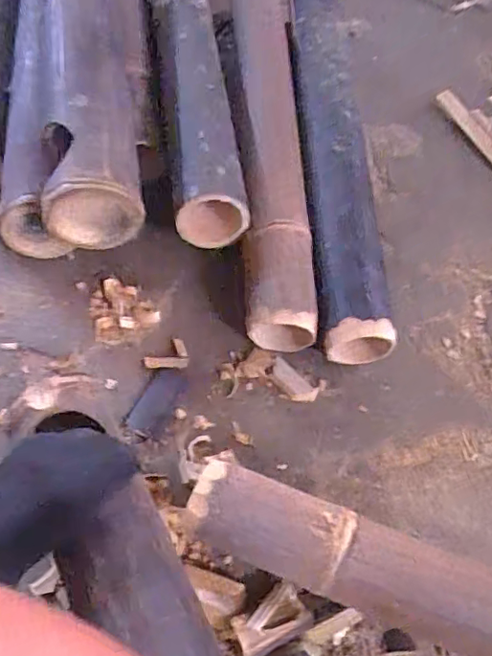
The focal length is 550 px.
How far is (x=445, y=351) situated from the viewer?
1.832ft

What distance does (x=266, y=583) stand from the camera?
0.46 metres

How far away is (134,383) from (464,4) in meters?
0.71

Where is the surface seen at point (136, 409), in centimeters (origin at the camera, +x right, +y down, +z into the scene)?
(-10.5, 7.8, 53.3)

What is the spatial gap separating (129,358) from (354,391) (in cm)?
22.7

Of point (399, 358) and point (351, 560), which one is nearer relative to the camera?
point (351, 560)

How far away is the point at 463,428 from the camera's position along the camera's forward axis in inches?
20.60

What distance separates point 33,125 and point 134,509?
0.40 meters

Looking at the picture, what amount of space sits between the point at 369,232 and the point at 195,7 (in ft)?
1.06

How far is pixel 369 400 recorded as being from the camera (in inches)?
21.00

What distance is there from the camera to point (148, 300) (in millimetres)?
584

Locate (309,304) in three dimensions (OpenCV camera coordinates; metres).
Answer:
(0.059, -0.022, 0.513)

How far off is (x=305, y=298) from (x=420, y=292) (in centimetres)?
14.7

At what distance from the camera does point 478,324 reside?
0.57 m

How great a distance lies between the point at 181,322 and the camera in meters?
0.58

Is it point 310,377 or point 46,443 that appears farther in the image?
point 310,377

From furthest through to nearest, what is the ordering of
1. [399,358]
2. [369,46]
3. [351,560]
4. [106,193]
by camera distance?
[369,46], [399,358], [106,193], [351,560]

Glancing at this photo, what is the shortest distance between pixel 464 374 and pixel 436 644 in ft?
0.81

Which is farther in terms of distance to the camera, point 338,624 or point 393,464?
point 393,464

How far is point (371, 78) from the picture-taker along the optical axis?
766 millimetres

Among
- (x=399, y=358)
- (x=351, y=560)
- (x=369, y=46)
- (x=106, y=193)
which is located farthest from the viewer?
(x=369, y=46)

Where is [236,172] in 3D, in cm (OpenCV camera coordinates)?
(-0.8, -14.9, 53.6)

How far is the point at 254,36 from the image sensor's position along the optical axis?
777 millimetres
